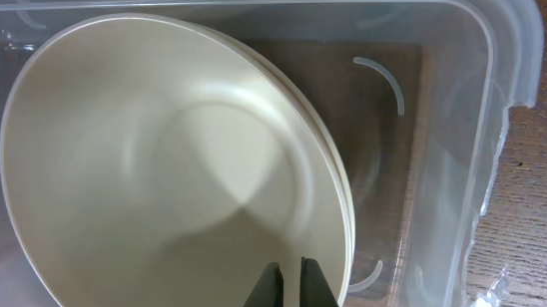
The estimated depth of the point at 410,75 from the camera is 6 in.
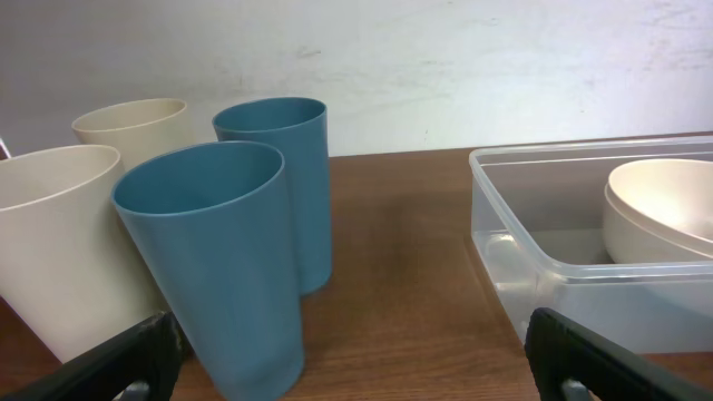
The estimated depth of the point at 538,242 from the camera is 15 in.
